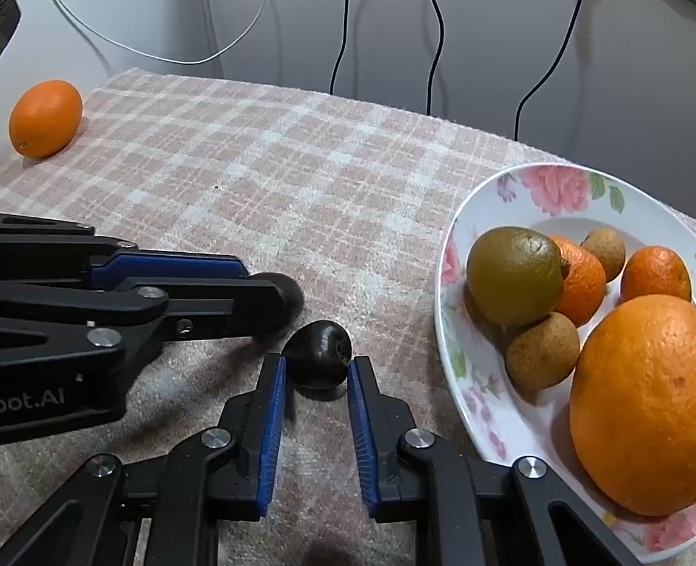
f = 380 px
Q: Given the green-brown fruit at (515, 275) and point (190, 145), return the one farther from the camera.
A: Point (190, 145).
Q: So how far away from us is the flowered white plate at (548, 192) in this picture? In centimeters, please.
A: 16.0 cm.
Q: Depth-wise, which is further back, point (303, 300) or the lone orange at (45, 116)?
A: The lone orange at (45, 116).
Q: Please compute the straight-line distance between the flowered white plate at (548, 192) and point (157, 168). In centimeters, please.
A: 22.5 cm.
Q: Please estimate how far point (303, 300) lies from the lone orange at (45, 116). In centimeters, please.
A: 26.5 cm.
Q: which is nearer, point (327, 517) or point (157, 168)
A: Point (327, 517).
